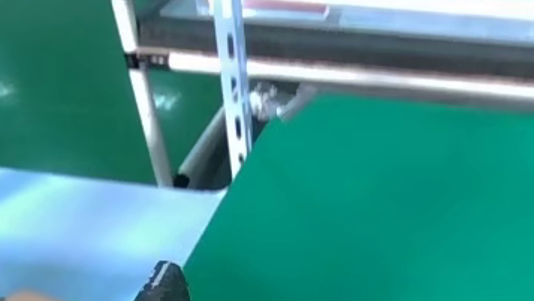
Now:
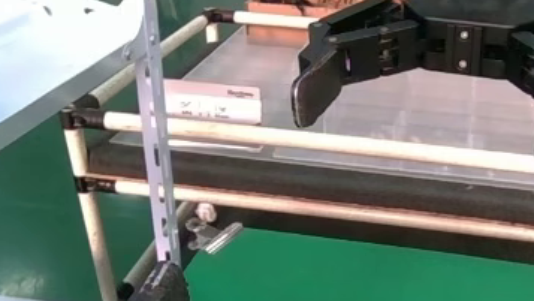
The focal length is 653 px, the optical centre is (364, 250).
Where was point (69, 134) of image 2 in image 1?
[117, 2]
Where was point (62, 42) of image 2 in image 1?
out of view
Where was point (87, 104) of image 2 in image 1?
out of view
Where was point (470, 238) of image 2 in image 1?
out of view
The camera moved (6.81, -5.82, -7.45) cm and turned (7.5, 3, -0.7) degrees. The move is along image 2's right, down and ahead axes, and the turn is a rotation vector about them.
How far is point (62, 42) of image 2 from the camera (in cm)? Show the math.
Match in image 1: out of view, so can't triangulate
Estimated depth ≈ 58.3 cm
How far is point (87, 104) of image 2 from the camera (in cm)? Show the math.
Match in image 1: out of view, so can't triangulate
Estimated depth ≈ 109.7 cm
